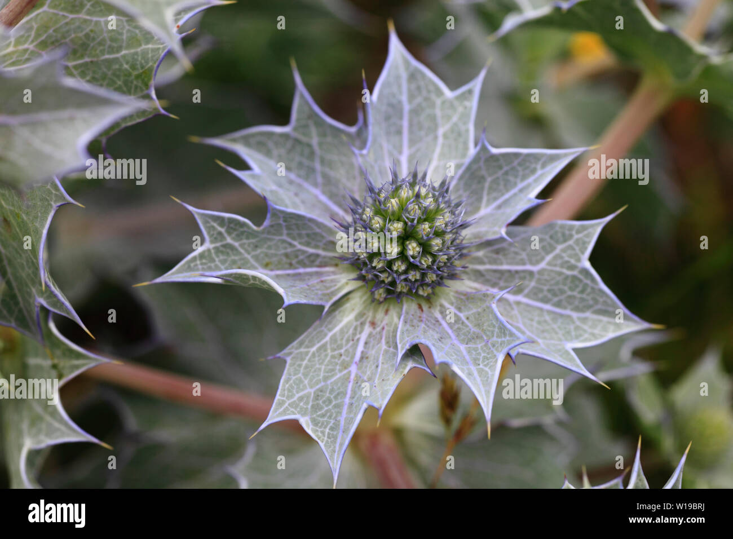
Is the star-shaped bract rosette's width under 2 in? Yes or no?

No.

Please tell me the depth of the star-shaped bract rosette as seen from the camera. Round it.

5 in.

